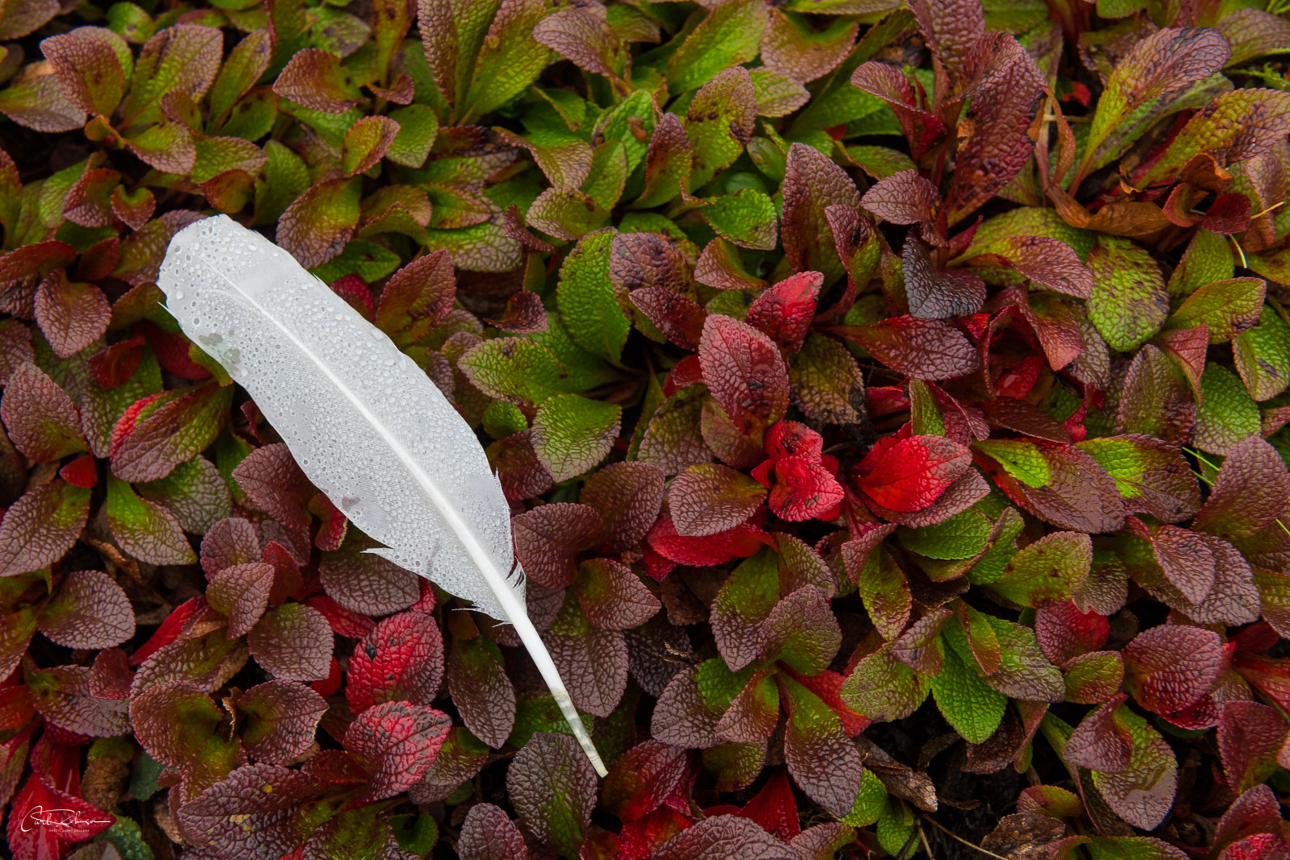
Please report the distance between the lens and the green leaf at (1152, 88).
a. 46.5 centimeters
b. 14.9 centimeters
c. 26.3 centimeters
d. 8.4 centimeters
c
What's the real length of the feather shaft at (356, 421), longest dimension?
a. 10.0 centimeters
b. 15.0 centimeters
b
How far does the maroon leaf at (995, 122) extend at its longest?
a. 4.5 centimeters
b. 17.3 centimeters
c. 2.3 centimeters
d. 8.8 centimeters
a
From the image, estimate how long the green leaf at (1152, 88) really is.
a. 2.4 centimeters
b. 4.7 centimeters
b
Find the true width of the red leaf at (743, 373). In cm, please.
1.7 centimeters
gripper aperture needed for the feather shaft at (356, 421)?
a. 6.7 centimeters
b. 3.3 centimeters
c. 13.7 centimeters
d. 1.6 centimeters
b
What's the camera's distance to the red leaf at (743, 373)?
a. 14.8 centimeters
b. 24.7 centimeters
b
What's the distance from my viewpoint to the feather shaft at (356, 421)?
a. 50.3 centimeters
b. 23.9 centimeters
b
